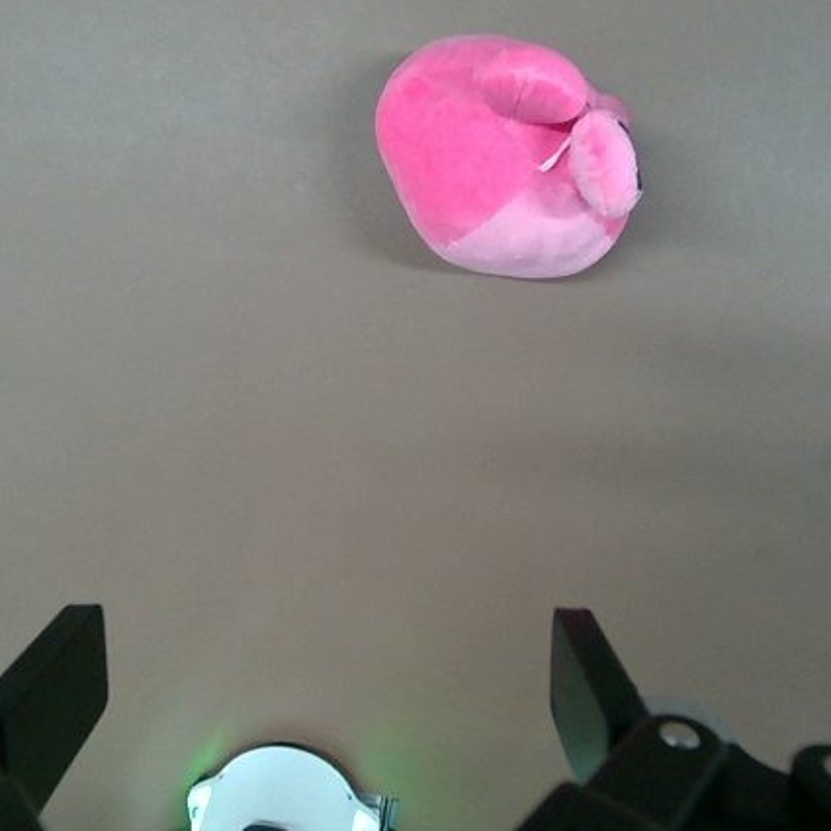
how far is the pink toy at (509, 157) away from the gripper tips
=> Around 340 mm
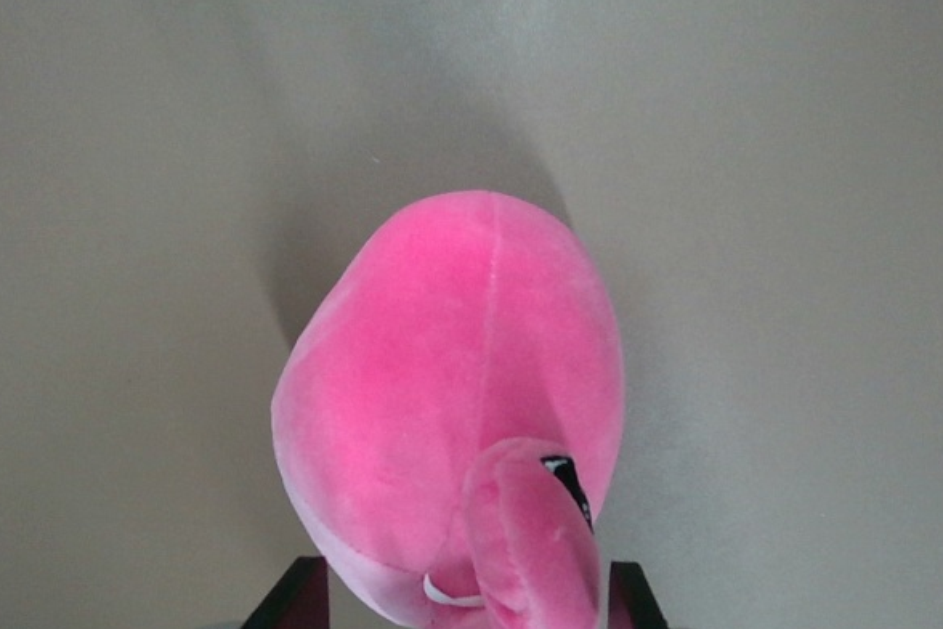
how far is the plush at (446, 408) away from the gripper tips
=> Around 56 mm
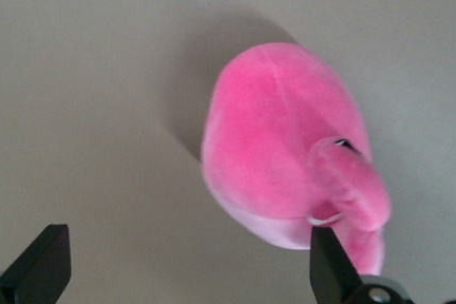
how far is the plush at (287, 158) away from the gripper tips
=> Around 133 mm
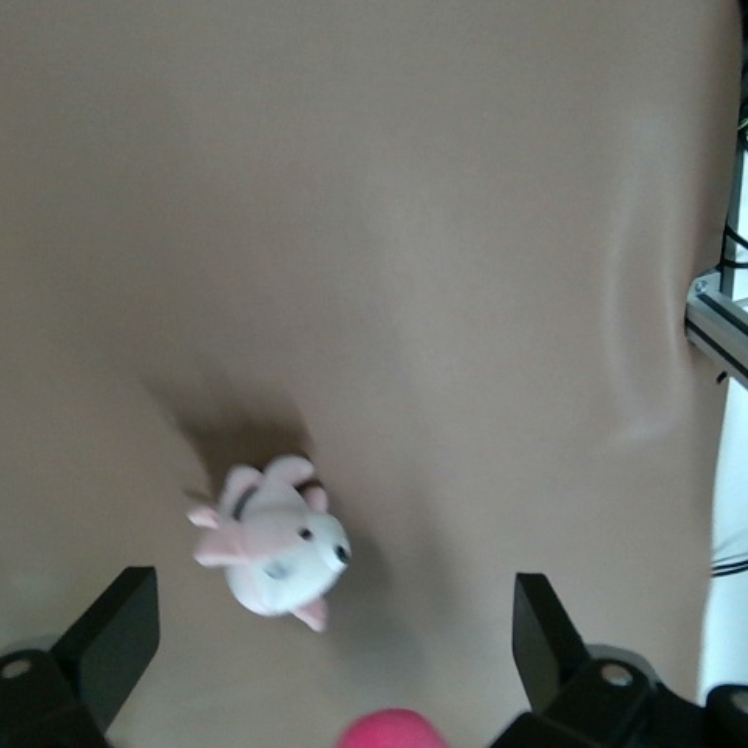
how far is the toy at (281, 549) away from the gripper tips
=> Around 410 mm
